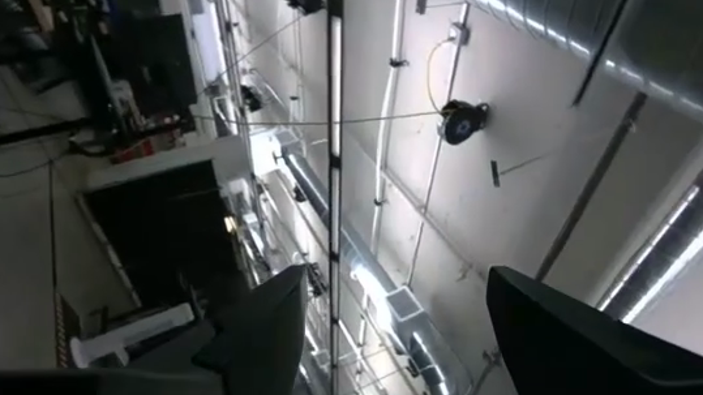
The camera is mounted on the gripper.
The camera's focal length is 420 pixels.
pixel x=232, y=17 distance from viewpoint = 4.8 m
pixel x=106, y=346 ↔ pixel x=114, y=41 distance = 2.7 m
distant one of pixel x=106, y=346, pixel x=215, y=175 = pixel x=215, y=175
range to pixel x=601, y=175 = 2.3 m
pixel x=505, y=99 depth from viewpoint = 2.7 m
pixel x=631, y=174 depth from viewpoint = 2.2 m
pixel x=114, y=41 range from camera = 3.5 m
direct distance pixel x=631, y=174–pixel x=215, y=175 = 4.5 m
